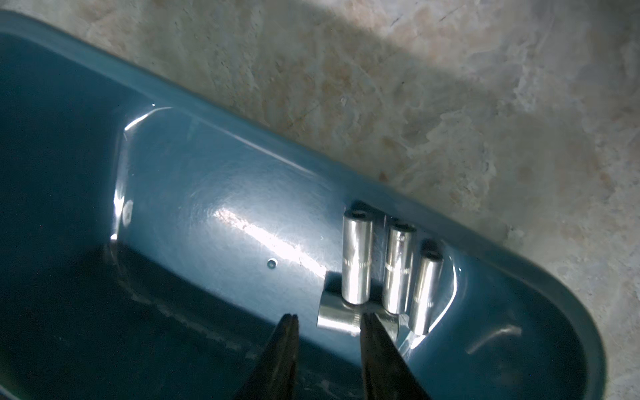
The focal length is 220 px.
At what distance from the camera does the slim socket near (425,288) appear?
126 millimetres
How much jaw opening does the outer socket near (358,220) require?
16 millimetres
What distance separates the outer socket near (358,220) from the slim socket near (425,288)?
53 millimetres
Measure the outer socket near (358,220) for me, longest side.
52 millimetres
How far off is the outer socket near (358,220) from whoever took this picture?
119 millimetres
